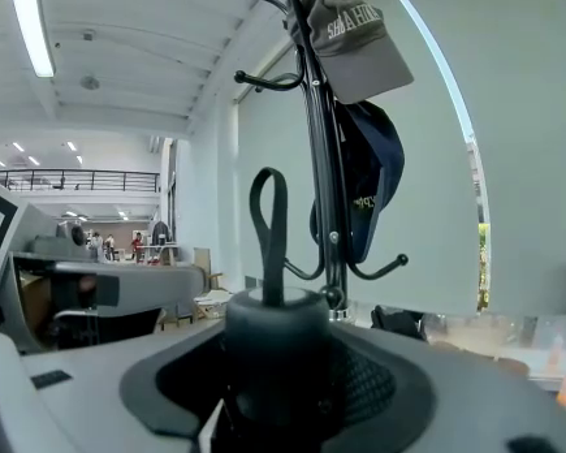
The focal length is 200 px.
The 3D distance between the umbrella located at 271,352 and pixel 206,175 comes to 2.2 meters.
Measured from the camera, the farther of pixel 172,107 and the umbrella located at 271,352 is pixel 172,107.
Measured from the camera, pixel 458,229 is 0.6 meters away.
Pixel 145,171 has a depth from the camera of 3.4 meters.
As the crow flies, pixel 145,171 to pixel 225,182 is 2.8 meters.
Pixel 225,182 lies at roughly 1.8 meters from the camera.
